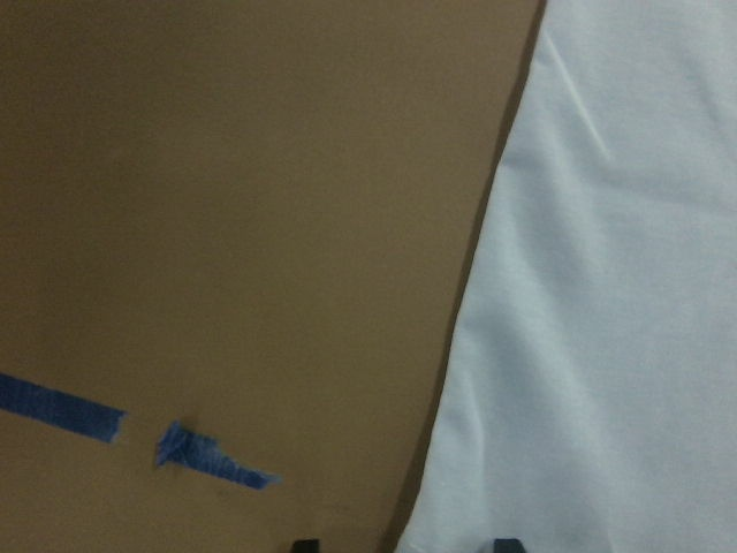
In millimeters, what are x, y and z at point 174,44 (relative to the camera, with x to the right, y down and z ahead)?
(-59, -72, 163)

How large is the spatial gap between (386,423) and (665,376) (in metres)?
0.081

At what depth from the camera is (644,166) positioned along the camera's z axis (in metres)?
0.157

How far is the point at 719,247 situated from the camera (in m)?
0.155

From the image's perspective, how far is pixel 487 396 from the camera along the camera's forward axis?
15.5cm

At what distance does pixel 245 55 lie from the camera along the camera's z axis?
0.162m

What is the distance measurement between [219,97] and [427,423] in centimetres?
11.5

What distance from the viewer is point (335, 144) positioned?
0.160 metres

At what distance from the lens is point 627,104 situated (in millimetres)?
158

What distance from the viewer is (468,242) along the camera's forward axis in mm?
157

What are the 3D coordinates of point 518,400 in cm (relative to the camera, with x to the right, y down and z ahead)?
(4.3, 3.5, 15.4)

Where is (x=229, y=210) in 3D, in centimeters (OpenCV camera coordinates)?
(-4.1, -2.1, 16.0)

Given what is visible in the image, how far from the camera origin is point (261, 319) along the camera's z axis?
15.8 centimetres

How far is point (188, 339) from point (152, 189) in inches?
1.82

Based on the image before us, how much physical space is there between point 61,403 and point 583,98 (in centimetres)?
17.8

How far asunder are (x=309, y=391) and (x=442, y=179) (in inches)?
2.90

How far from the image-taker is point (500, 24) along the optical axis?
0.526ft

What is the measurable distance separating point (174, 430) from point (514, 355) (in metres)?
0.101
